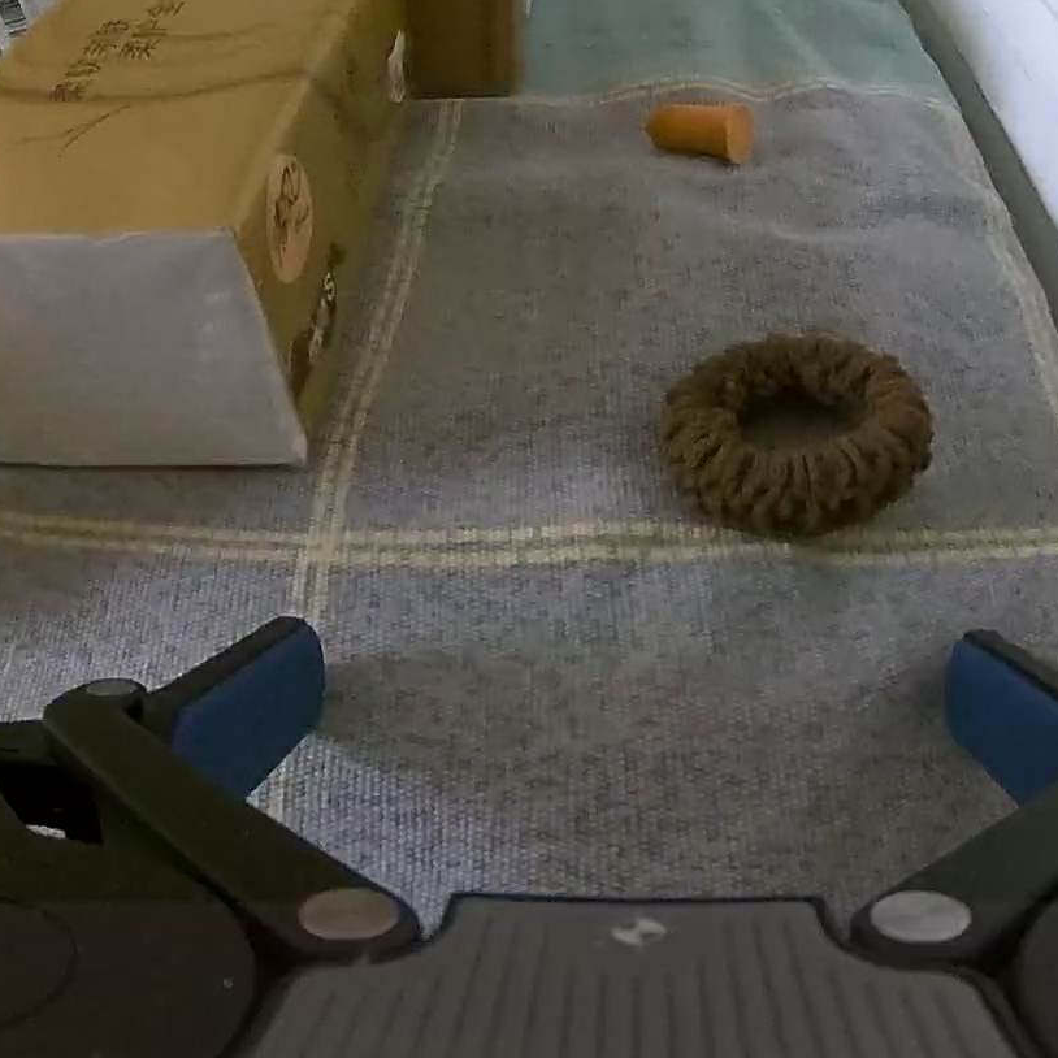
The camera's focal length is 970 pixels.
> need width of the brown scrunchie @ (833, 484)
About 4.6 cm
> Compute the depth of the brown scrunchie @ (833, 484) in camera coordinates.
About 15.8 cm
